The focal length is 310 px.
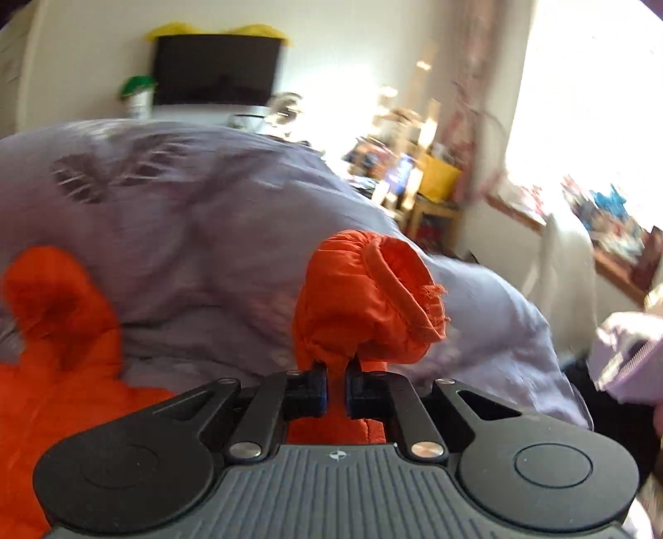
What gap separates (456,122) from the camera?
2.083m

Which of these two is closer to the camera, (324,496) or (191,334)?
(324,496)

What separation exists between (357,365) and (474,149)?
250.2 cm

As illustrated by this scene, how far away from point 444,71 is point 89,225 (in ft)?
8.434

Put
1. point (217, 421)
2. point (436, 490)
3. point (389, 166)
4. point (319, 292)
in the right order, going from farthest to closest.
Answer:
point (389, 166) → point (319, 292) → point (217, 421) → point (436, 490)

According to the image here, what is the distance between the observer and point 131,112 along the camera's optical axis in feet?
4.949

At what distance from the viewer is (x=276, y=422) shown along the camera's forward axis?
68 millimetres

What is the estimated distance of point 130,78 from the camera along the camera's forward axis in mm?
1425

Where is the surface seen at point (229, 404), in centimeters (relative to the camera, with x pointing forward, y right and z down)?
(7.8, -3.0, 3.3)

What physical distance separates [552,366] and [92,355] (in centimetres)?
67.3

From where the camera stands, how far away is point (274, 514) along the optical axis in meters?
0.040

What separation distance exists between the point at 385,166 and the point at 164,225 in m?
1.685

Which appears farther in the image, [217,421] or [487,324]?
[487,324]

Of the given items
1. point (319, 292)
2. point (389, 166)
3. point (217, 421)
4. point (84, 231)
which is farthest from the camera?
point (389, 166)

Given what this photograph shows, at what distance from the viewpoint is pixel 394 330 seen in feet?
0.350

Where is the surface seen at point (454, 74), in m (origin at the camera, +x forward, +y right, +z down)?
(2.004, 0.916, -1.658)

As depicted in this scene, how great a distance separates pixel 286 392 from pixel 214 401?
2.1 centimetres

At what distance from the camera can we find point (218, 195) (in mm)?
341

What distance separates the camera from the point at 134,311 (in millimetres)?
360

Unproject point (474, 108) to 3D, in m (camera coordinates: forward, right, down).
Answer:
(2.020, 1.040, -1.340)

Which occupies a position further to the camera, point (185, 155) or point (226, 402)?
point (185, 155)

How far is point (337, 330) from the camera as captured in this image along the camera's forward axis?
108 mm

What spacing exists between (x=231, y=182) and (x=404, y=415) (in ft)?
1.121
